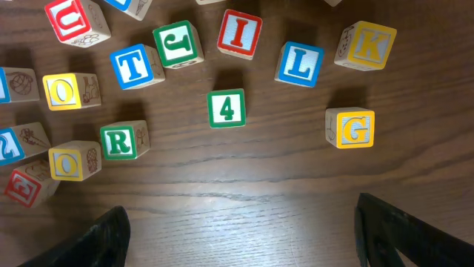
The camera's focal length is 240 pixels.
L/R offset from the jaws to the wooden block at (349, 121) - Right: 0.09 m.
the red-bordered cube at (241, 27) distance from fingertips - 0.15 m.
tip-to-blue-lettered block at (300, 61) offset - Right: 0.05 m / up: 0.04 m / forward: 0.12 m.
